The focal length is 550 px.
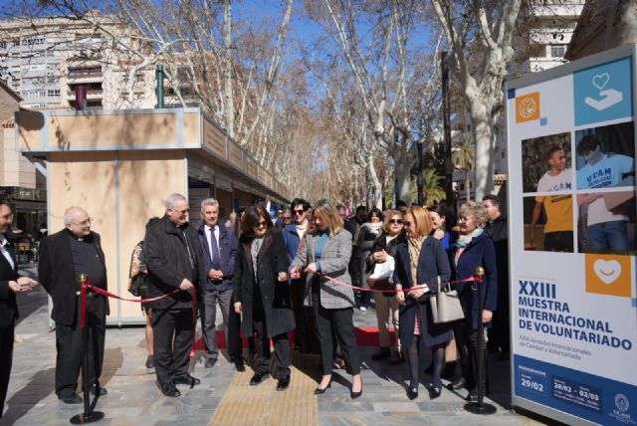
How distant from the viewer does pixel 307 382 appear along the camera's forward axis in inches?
230

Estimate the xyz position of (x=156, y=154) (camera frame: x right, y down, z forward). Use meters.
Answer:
(-2.55, -0.92, 8.61)

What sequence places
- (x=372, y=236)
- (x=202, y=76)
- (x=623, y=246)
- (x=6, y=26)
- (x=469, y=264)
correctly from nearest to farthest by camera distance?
(x=623, y=246) < (x=469, y=264) < (x=372, y=236) < (x=6, y=26) < (x=202, y=76)

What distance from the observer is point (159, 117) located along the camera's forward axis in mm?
8406

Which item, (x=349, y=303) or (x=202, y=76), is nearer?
(x=349, y=303)

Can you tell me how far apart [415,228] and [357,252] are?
4455 mm

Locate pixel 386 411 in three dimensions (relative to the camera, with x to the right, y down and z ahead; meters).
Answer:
(0.61, 1.78, 4.89)

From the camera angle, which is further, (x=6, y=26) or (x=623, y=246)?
(x=6, y=26)

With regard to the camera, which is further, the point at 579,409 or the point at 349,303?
the point at 349,303

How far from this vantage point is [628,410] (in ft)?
12.5

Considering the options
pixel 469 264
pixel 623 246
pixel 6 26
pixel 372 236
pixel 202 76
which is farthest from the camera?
pixel 202 76

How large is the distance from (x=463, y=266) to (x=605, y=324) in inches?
57.4

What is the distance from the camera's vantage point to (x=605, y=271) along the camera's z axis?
3.95 metres

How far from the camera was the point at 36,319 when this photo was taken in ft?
33.1

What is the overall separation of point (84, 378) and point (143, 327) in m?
4.19

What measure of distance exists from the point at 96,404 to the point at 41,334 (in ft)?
13.4

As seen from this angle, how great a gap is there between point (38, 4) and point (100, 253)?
8.45 meters

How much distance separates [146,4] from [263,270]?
45.7 ft

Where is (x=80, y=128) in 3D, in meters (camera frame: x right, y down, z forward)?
(-3.68, -1.30, 8.43)

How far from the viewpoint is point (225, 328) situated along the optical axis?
7098mm

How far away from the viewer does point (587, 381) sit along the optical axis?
13.5 feet

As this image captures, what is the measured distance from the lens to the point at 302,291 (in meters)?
6.80

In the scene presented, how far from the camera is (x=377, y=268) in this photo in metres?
6.18
